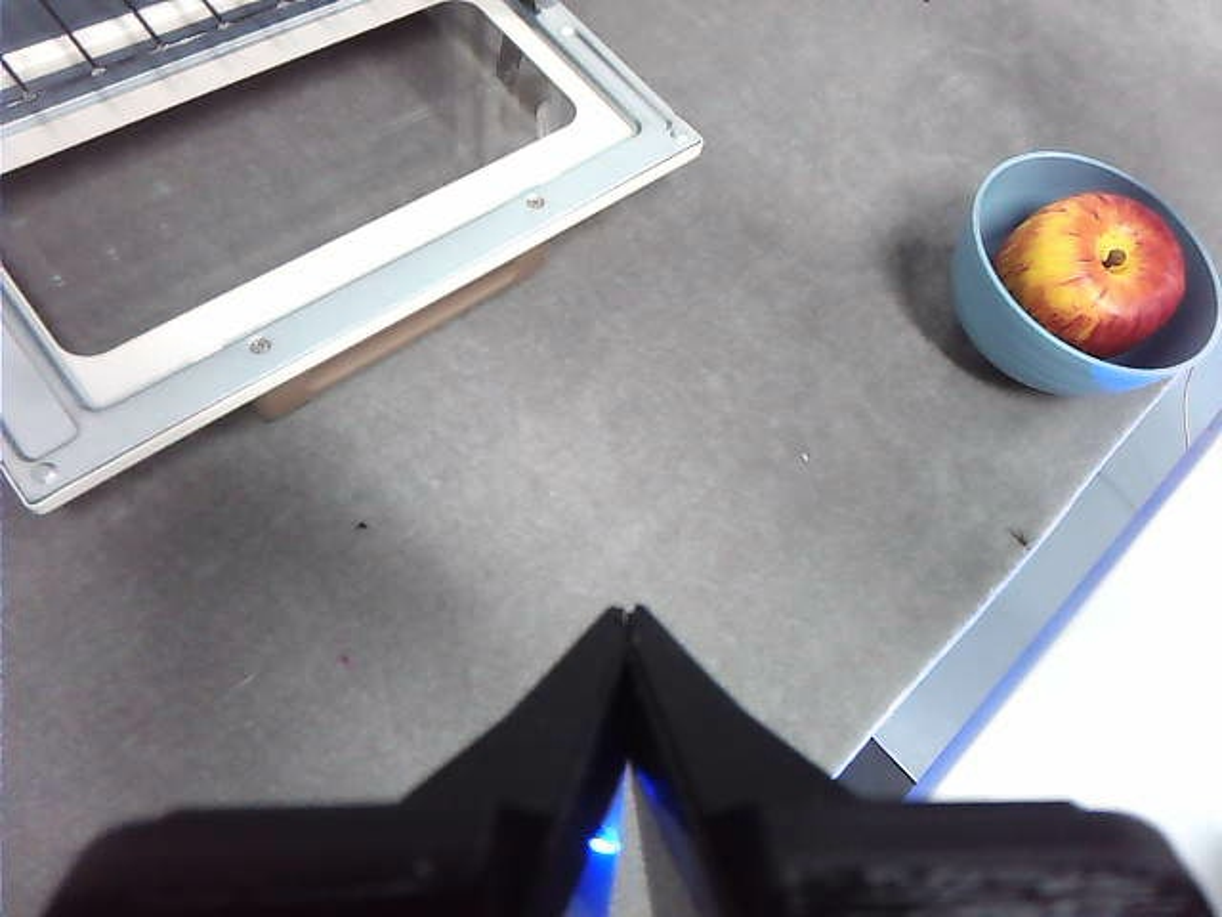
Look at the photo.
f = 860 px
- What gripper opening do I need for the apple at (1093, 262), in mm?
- I'd estimate 74 millimeters.
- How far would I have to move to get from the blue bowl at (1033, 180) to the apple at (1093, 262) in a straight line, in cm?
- approx 5.6 centimeters
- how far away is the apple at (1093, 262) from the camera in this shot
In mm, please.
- 380 millimeters, roughly.
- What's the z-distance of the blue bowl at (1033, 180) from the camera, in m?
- The depth is 0.411 meters.
